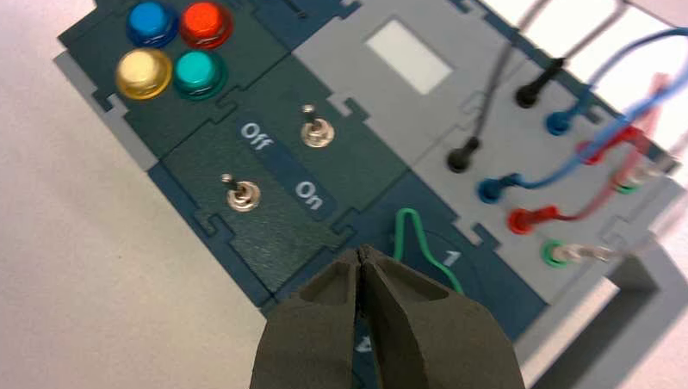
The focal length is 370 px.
1. Check whether the spot at pixel (114, 181) lies at a greater depth than the spot at pixel (358, 182).
Yes
2. Check whether the spot at pixel (9, 74) lies at a greater depth than the spot at pixel (122, 42).
Yes
3. Check whether the spot at pixel (430, 144) lies at a greater depth than the spot at pixel (134, 382).
No
4. The spot at pixel (109, 385) closer than 20 cm to the lens?
No
5. distance the spot at pixel (109, 385) and the spot at pixel (122, 42)
Report lengths in cm. No need to be exact. Just the number.
24
6. Please determine how far apart the spot at pixel (134, 382) and the spot at pixel (9, 74) are. Report lengths in cm. No need to be exact. Just the number.
28
7. how far apart the spot at pixel (114, 181) and the spot at pixel (430, 144)
Report lengths in cm. No need to be exact. Just the number.
25
